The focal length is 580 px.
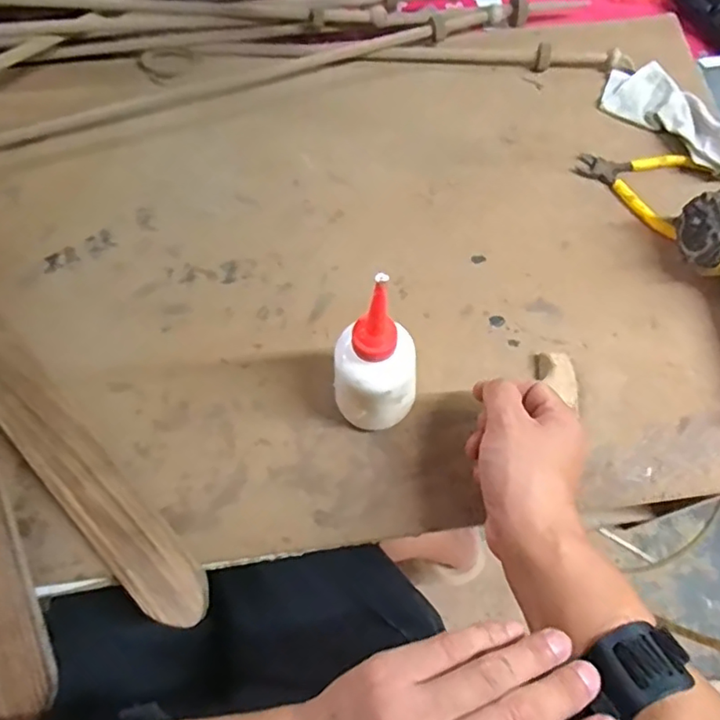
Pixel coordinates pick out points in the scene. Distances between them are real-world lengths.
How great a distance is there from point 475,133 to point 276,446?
1.183 ft

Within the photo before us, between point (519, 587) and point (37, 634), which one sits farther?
point (37, 634)

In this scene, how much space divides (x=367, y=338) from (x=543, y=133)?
13.39 inches

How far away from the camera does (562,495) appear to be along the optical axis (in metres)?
0.334

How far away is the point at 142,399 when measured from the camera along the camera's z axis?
0.475 m

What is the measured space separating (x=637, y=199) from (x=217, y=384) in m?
0.408

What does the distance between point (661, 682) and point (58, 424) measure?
0.411 metres

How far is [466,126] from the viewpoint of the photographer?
57.6 centimetres

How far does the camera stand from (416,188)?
1.814 feet

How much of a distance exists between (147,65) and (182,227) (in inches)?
7.77

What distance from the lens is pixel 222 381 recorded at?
1.580 ft

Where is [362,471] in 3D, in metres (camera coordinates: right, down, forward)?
(0.002, 0.087, 0.450)

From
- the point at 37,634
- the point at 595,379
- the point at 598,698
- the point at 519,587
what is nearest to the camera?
the point at 598,698

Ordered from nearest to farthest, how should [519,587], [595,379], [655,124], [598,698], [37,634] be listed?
[598,698] → [519,587] → [37,634] → [595,379] → [655,124]

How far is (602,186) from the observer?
1.764 ft

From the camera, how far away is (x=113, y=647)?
46.7 centimetres

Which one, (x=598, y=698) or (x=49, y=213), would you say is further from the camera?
(x=49, y=213)

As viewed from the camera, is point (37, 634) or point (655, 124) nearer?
point (37, 634)

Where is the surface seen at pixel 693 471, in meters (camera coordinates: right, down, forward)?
(0.263, 0.088, 0.440)

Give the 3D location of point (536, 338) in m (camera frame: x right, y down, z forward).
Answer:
(0.151, -0.018, 0.489)

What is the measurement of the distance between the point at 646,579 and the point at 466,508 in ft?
2.422

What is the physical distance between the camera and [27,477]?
450mm

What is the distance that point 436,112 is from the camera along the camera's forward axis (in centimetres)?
58.2
